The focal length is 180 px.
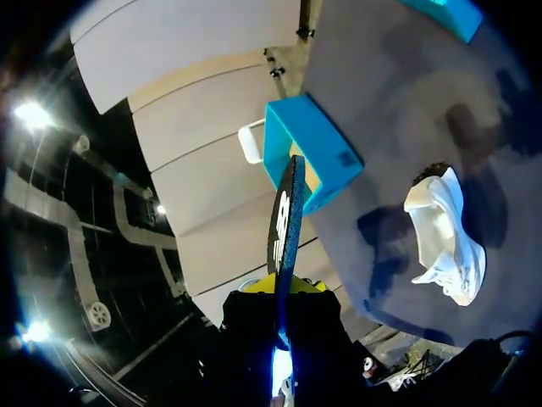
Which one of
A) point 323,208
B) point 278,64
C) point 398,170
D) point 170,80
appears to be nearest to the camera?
point 398,170

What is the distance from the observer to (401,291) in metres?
0.443

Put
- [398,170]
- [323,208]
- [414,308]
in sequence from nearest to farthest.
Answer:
[398,170]
[414,308]
[323,208]

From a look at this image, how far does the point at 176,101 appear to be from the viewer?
4.942 feet

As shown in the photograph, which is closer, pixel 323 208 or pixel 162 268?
pixel 323 208

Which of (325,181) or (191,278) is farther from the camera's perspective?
(191,278)

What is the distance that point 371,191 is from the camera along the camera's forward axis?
440 millimetres

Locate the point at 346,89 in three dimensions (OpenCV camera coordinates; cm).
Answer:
(15.5, -28.9, 34.2)

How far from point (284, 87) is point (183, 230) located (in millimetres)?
2130

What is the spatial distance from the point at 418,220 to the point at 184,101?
226.0 cm

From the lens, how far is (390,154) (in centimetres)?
32.9

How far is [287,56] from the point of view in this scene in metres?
1.476

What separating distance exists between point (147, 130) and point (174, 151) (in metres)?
0.466

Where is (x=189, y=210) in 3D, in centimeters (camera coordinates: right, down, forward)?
(-104.4, 2.3, 180.4)

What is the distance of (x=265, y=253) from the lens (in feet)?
5.393

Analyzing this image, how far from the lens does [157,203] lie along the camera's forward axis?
15.610ft

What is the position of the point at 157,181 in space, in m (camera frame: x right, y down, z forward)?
(-1.415, -0.313, 1.650)

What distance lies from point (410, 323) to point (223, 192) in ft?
6.434

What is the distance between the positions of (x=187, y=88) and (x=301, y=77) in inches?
51.39

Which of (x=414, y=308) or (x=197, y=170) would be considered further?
(x=197, y=170)

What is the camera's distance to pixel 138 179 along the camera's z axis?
4147 mm

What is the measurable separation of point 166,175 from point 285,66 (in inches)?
73.67

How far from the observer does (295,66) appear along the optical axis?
4.872 feet
